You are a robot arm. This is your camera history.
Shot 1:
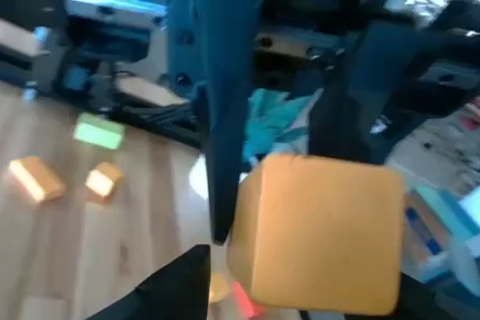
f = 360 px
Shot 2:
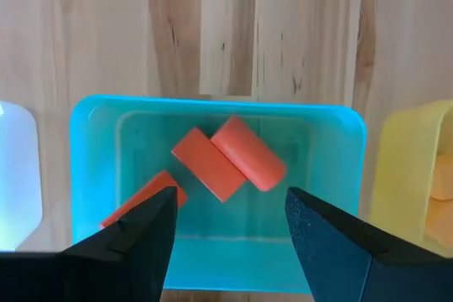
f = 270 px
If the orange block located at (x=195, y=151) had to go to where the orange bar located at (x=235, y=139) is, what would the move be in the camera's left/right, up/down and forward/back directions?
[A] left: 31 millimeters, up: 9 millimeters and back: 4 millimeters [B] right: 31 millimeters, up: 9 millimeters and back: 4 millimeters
[B]
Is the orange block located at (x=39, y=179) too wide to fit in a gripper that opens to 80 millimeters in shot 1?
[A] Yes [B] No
[B]
